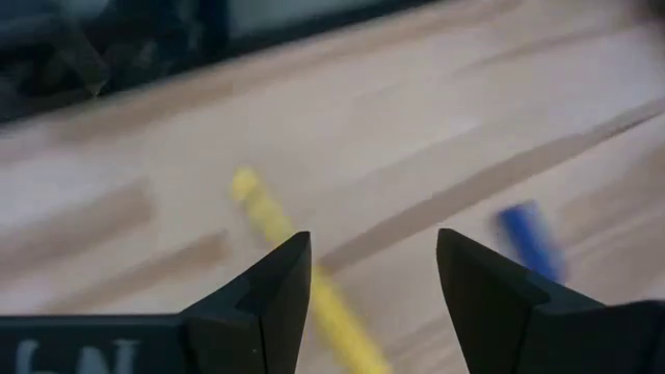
Operator: Can you tell me the distance from the gripper's fingers to the yellow pencil-like stick at [356, 349], in inches?
Robot: 3.3 inches
